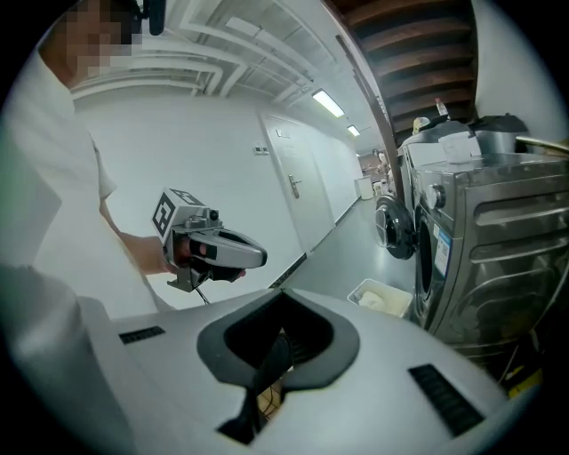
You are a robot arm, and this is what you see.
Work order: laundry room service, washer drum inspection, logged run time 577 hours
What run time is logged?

577 hours

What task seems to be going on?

probably doing laundry with hand-held grippers

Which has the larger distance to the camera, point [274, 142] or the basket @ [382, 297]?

point [274, 142]

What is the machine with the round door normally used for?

washing or drying clothes

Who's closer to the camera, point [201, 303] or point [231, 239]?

point [231, 239]

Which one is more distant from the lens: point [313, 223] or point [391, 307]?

point [313, 223]

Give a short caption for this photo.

Person holding a gripper device in a laundry area

